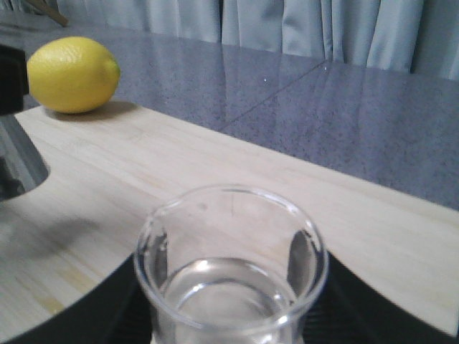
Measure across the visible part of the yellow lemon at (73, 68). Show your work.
True span ~ 6.6 cm
Endpoints: (73, 36), (73, 112)
Span in pixels = 112 - 36 = 76 px
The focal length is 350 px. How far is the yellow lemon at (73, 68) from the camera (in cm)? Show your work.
Distance = focal length * true span / span in pixels = 350 * 6.6 / 76 = 30.4 cm
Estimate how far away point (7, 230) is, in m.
0.20
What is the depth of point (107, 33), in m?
0.73
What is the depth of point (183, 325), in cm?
7.0
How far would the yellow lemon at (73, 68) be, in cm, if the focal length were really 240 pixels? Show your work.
Distance = focal length * true span / span in pixels = 240 * 6.6 / 76 = 20.8 cm
